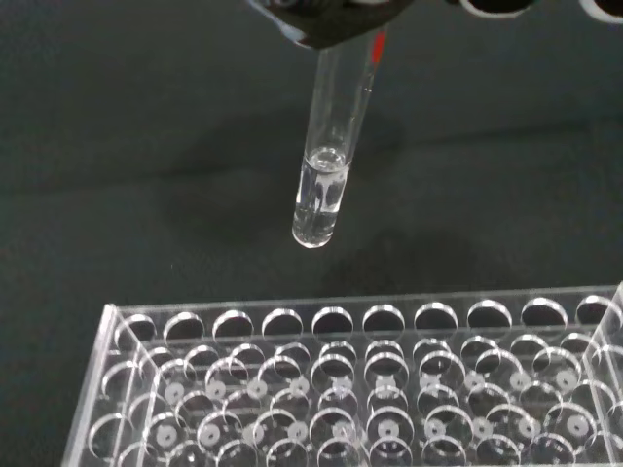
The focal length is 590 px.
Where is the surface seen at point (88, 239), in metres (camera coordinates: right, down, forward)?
(-0.159, 0.004, 0.420)

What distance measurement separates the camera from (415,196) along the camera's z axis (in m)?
0.415

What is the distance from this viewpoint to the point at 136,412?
30.6cm

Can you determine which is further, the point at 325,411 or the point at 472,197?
the point at 472,197

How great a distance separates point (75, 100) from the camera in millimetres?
521

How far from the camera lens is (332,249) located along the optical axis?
393mm

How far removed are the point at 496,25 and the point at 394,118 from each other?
0.485ft

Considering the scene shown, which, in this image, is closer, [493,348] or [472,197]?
[493,348]

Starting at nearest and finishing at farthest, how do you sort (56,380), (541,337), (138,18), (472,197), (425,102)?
1. (541,337)
2. (56,380)
3. (472,197)
4. (425,102)
5. (138,18)

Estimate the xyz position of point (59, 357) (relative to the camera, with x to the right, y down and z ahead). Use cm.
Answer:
(-15.4, 7.5, 36.3)

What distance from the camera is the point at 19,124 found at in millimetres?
508

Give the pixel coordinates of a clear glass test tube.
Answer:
(328,161)

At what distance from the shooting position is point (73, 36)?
23.10 inches

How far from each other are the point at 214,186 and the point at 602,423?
290 mm

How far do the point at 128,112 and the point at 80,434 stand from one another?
31.4 centimetres

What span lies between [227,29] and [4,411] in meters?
0.382

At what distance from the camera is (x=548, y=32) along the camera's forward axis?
51.5cm

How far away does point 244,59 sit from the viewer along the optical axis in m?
0.535
